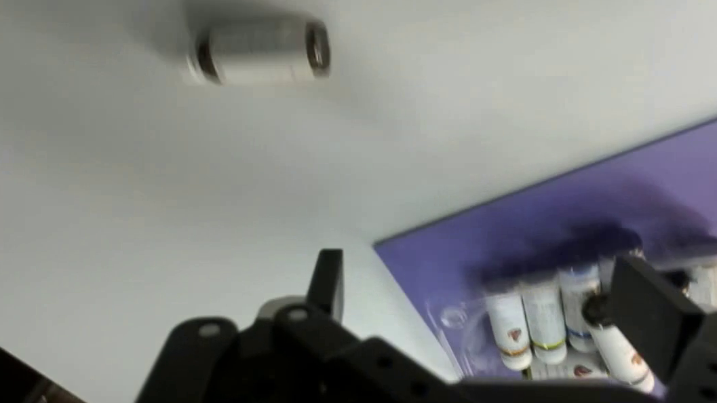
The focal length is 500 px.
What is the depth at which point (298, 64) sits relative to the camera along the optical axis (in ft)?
0.832

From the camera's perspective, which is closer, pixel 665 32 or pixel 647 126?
pixel 665 32

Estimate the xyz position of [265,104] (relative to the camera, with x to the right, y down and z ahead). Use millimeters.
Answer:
(-54, -56, 294)

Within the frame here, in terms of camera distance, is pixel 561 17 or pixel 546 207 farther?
pixel 546 207

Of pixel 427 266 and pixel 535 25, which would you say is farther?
pixel 427 266

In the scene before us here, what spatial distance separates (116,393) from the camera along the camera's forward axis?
51.1 cm

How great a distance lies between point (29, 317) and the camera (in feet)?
1.511

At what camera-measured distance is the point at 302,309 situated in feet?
0.383

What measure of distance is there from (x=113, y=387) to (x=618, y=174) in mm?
496

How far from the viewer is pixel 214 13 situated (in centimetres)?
26.9

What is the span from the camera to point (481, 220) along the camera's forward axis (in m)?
0.310

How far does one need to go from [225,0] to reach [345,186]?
123mm

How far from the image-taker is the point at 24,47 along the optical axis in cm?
30.4

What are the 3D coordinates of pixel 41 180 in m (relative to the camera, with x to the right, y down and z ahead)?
(-0.220, -0.015, 0.361)

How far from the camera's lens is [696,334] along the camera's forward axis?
0.359 feet

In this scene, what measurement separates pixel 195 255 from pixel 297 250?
8.2cm

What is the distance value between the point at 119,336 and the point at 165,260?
12.0 cm

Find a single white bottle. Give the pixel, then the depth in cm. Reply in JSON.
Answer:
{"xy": [261, 53], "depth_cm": 25.7}
